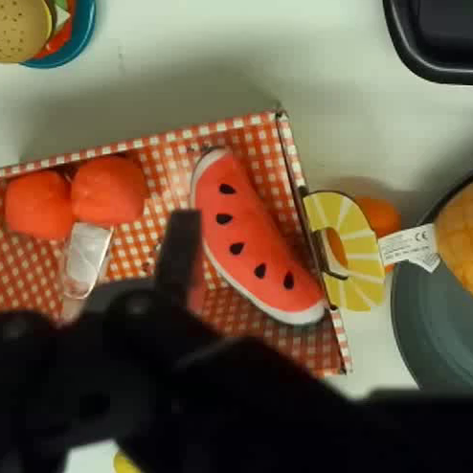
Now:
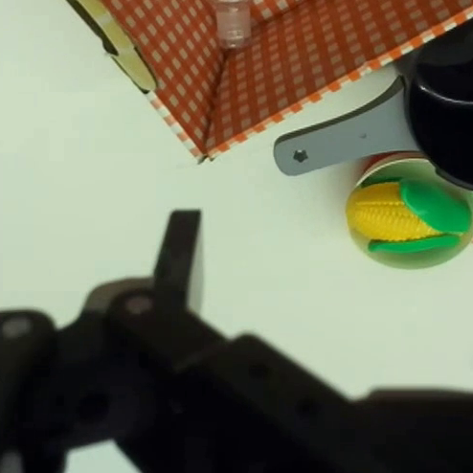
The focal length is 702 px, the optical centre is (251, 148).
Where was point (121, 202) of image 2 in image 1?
out of view
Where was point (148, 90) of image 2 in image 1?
out of view
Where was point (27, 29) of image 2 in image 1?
out of view
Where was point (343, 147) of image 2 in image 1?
hidden
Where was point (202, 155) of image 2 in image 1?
hidden
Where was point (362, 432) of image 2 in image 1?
on the gripper
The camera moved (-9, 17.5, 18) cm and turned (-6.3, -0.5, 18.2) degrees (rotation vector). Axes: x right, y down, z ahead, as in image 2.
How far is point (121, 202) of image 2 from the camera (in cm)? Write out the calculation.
In image 1: out of view, so can't triangulate
Estimated depth ≈ 49.7 cm
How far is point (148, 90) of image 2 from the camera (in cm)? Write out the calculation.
In image 1: out of view, so can't triangulate
Estimated depth ≈ 34.0 cm
